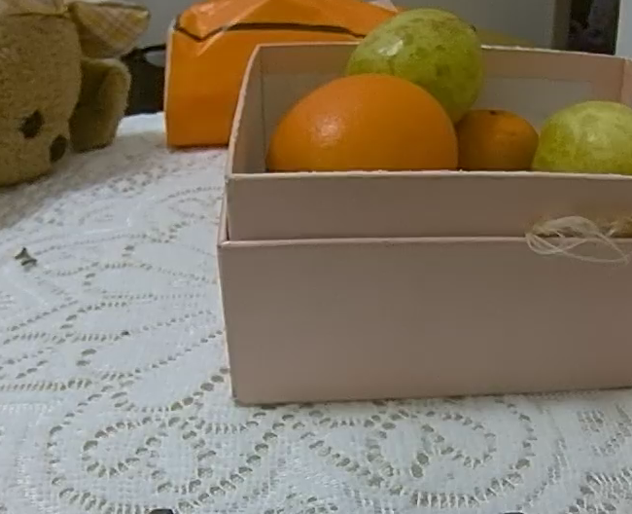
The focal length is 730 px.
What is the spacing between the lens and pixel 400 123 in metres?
0.252

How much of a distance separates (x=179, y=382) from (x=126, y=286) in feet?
0.217

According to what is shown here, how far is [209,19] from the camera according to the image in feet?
1.278

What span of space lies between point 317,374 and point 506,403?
0.054 metres

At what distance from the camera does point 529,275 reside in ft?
0.599

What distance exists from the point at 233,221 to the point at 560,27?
198.6 centimetres

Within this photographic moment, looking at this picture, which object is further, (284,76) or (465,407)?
(284,76)

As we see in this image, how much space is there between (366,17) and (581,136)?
7.07 inches

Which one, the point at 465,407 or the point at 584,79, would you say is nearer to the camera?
the point at 465,407

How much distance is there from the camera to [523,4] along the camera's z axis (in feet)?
6.153

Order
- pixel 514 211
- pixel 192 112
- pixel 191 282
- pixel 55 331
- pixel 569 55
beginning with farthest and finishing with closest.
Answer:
pixel 192 112 > pixel 569 55 > pixel 191 282 > pixel 55 331 > pixel 514 211

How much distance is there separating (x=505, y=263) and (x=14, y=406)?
145 mm

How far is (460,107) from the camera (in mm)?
308

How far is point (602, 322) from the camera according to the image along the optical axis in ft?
0.625

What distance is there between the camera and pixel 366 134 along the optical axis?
0.246 m

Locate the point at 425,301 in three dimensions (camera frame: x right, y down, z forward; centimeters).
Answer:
(2.8, 1.1, 18.5)

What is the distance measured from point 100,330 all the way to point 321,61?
0.177m

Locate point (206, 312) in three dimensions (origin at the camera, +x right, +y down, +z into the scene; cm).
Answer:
(-3.7, 1.9, 24.7)

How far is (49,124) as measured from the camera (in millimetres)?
362

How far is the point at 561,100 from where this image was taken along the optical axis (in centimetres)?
35.7

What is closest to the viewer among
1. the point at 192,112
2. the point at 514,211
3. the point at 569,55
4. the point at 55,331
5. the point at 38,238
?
the point at 514,211

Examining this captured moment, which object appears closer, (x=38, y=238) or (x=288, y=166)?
(x=288, y=166)

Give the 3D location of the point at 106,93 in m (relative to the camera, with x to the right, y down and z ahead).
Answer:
(-0.122, -0.098, 0.411)
